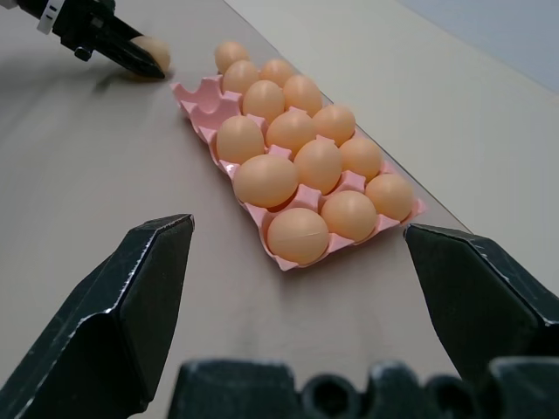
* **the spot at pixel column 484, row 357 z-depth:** 0.068 meters.
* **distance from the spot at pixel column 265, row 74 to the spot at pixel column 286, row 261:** 0.225 meters.
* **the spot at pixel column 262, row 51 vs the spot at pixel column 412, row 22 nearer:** The spot at pixel column 262, row 51.
